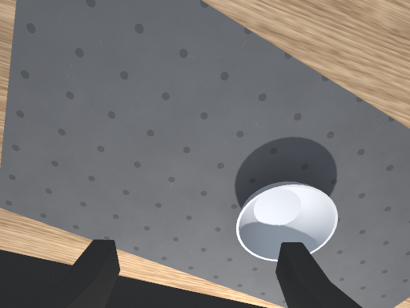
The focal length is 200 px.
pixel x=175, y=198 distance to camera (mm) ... 271
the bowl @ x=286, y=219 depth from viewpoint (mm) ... 277
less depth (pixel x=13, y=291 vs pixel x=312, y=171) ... pixel x=312, y=171
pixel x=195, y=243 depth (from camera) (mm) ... 304
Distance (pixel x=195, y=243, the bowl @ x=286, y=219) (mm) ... 136
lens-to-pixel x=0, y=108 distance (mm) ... 225
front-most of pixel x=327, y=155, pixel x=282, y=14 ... pixel x=282, y=14
